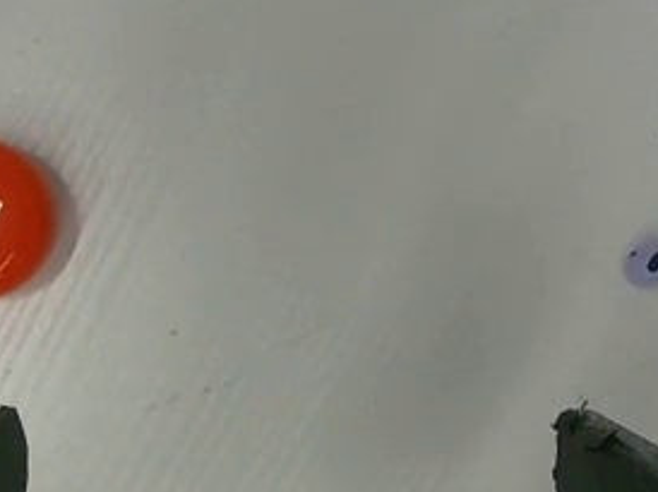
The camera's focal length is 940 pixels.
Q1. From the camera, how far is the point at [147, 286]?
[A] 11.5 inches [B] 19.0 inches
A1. A

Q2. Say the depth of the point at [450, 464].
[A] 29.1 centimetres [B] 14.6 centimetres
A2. A

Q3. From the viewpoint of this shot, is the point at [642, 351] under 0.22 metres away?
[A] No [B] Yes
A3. A

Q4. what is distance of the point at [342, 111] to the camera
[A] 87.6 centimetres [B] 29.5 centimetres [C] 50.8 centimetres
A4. B

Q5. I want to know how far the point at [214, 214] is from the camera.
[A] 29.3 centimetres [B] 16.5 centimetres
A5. A

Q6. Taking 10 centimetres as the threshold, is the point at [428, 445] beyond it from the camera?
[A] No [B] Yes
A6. B

